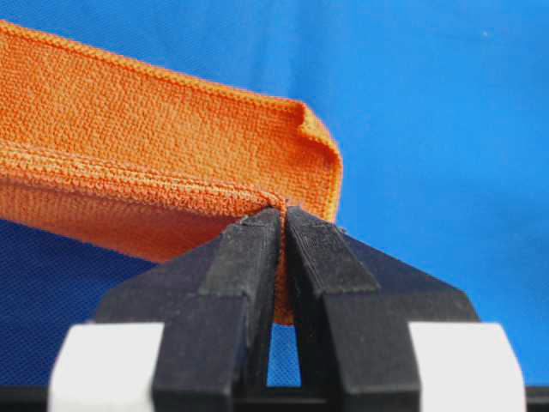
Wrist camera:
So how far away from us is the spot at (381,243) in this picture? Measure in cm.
25.0 cm
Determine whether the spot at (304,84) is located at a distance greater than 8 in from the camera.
Yep
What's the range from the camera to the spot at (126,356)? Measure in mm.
68 mm
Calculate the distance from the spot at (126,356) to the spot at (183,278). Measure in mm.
22 mm
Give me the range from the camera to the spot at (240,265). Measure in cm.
9.6 cm
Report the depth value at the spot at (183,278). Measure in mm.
88 mm
